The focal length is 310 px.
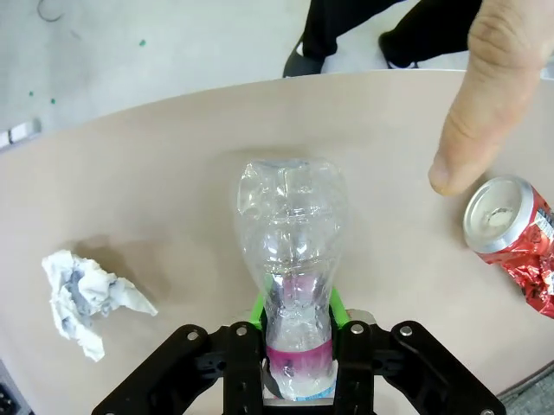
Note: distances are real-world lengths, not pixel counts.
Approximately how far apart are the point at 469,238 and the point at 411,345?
0.10m

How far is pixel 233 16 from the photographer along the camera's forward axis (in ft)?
3.05

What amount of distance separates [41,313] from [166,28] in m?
1.06

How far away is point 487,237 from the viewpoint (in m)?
0.14

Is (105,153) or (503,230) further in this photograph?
(105,153)

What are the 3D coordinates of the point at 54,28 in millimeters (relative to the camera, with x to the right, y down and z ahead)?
(-934, -756, 877)

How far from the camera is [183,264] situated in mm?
170

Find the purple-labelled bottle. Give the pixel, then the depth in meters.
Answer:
[292, 234], 0.121 meters

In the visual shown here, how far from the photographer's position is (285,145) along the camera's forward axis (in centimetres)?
16.0

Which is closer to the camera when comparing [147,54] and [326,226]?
[326,226]

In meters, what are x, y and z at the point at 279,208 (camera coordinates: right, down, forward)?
(-0.001, -0.001, 0.122)

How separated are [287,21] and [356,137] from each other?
999mm

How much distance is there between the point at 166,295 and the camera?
17.3cm

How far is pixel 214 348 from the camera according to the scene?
103mm

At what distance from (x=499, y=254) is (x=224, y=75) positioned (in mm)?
1002

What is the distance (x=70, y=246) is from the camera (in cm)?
16.4

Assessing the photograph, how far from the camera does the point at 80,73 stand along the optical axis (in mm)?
930

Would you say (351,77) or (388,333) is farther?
(351,77)
